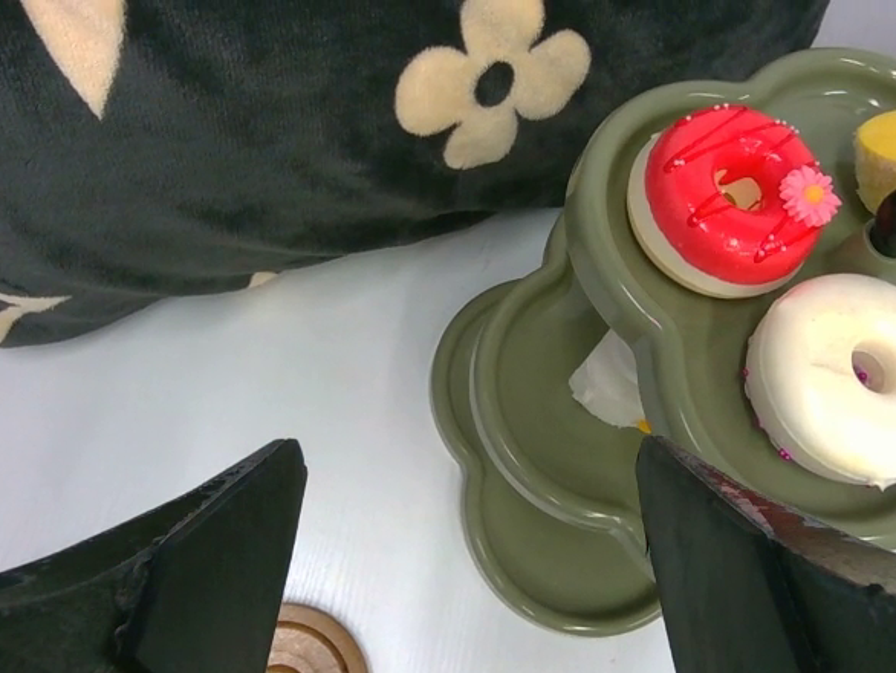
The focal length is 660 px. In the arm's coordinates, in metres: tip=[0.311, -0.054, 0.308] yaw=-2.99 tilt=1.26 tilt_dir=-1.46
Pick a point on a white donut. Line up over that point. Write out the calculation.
White donut: pixel (857, 375)
Where the gripper would land: (422, 569)
Offset right in the picture ≈ 0.127 m
Offset up in the picture ≈ 0.036 m
Picture right, in the arm's axes = (cos(yaw), sin(yaw)) = (cos(-2.99), sin(-2.99)) = (-0.989, -0.151)
Picture up, in the arm's axes = (-sin(yaw), cos(yaw)) = (0.151, -0.989)
Move = offset right × picture right + offset up × picture up = 0.127 × (-0.989, -0.151) + 0.036 × (0.151, -0.989) = (-0.120, -0.055) m
Goal = tip + move = (0.311, -0.054) + (-0.120, -0.055) = (0.191, -0.109) m
Distance to move = √((-0.120)² + (-0.055)²) = 0.132 m
Lined up to begin with (within 0.02 m)? 0.132 ≥ 0.02, so no
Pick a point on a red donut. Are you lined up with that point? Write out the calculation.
Red donut: pixel (745, 248)
Where the gripper would land: (422, 569)
Offset right in the picture ≈ 0.092 m
Offset up in the picture ≈ 0.075 m
Picture right, in the arm's axes = (cos(yaw), sin(yaw)) = (cos(-2.99), sin(-2.99)) = (-0.989, -0.151)
Picture up, in the arm's axes = (-sin(yaw), cos(yaw)) = (0.151, -0.989)
Move = offset right × picture right + offset up × picture up = 0.092 × (-0.989, -0.151) + 0.075 × (0.151, -0.989) = (-0.080, -0.088) m
Goal = tip + move = (0.311, -0.054) + (-0.080, -0.088) = (0.231, -0.142) m
Distance to move = √((-0.080)² + (-0.088)²) = 0.119 m
Lined up (within 0.02 m)? 0.119 ≥ 0.02, so no
